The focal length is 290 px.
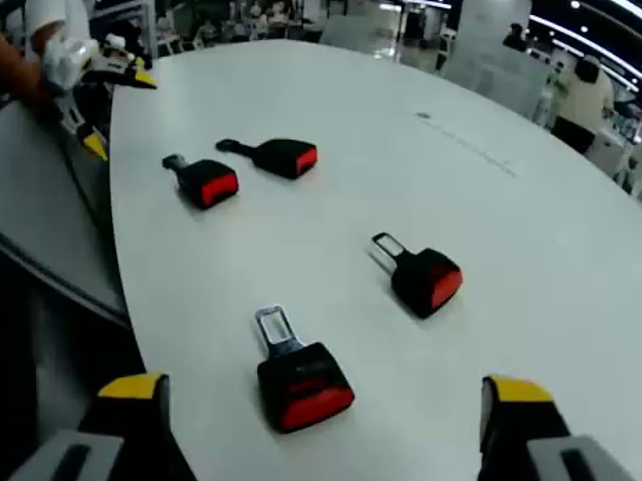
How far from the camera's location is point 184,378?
0.173 m

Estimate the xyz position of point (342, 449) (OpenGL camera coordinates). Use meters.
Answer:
(0.015, -0.131, -0.149)

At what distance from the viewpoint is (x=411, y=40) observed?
142.39 inches

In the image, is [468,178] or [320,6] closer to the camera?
[468,178]

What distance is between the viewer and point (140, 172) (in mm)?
357

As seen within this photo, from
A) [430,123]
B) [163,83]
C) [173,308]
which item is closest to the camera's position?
[173,308]

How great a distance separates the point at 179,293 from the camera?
0.733 feet

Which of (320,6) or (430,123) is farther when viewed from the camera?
(320,6)

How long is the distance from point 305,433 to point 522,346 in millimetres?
200

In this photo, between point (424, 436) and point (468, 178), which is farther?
point (468, 178)

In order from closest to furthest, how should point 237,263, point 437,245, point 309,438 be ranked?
1. point 309,438
2. point 237,263
3. point 437,245

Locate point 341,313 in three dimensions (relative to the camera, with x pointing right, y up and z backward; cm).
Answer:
(1.6, -5.7, -22.5)

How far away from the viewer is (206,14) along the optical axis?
322.8cm

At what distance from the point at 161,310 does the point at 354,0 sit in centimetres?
532.8

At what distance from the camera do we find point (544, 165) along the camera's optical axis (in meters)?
0.515

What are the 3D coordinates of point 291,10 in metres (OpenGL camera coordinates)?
(-0.431, 3.662, -3.562)

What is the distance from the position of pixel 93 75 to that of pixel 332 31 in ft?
6.534

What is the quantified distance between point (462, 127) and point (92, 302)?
2.344 feet

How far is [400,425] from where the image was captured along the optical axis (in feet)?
0.533

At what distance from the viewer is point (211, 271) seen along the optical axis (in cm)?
24.3

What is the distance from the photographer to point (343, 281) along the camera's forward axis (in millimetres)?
247

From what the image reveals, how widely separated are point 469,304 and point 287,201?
0.216 m

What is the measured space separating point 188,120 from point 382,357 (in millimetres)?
529
